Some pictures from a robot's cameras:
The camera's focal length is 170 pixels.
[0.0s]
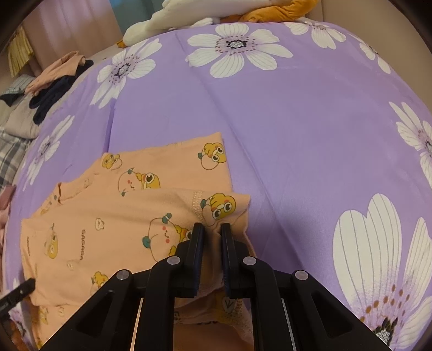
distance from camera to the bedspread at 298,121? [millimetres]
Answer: 164
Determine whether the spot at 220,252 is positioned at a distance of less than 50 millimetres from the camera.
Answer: no
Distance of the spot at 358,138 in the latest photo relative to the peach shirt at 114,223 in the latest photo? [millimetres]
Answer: 262
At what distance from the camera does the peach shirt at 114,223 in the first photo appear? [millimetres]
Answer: 122
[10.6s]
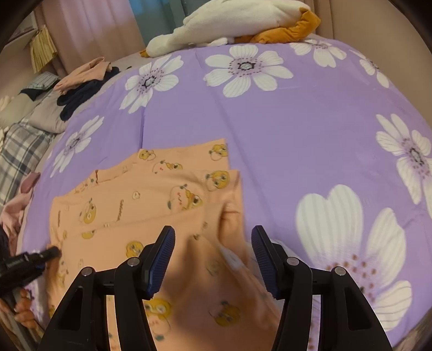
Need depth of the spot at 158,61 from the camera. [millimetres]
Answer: 463
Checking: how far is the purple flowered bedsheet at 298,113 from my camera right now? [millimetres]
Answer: 259
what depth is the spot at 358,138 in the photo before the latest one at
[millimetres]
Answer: 139
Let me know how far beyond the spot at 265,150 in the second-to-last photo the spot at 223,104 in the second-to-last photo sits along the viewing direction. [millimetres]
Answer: 49
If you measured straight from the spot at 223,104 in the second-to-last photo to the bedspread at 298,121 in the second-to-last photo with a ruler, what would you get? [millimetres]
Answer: 92
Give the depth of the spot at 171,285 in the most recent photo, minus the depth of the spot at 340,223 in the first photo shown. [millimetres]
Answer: 33
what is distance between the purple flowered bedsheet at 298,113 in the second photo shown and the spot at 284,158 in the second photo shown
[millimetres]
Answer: 115
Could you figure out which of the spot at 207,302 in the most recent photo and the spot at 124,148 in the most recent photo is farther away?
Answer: spot at 124,148 in the most recent photo
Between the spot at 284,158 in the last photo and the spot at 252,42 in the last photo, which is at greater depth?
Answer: spot at 252,42 in the last photo
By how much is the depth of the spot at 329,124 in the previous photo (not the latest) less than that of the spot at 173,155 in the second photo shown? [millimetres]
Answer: 84
